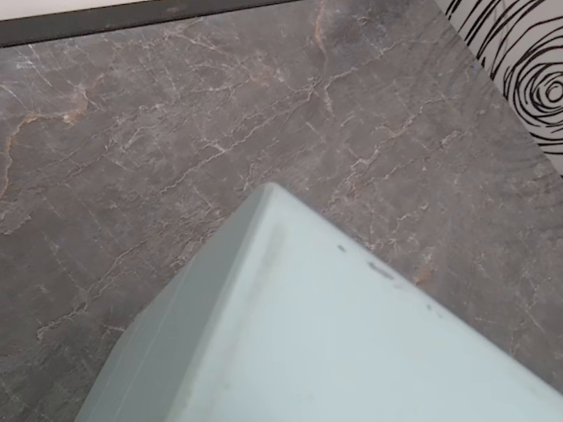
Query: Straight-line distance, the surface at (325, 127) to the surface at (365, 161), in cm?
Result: around 4.5 cm
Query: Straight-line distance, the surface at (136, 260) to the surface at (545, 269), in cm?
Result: around 41.8 cm
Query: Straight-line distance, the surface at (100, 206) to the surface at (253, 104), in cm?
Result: around 17.3 cm
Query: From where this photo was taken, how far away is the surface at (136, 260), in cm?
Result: around 28.5 cm
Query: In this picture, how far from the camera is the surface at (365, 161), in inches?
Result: around 18.1 in
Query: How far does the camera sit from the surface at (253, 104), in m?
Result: around 0.415 m
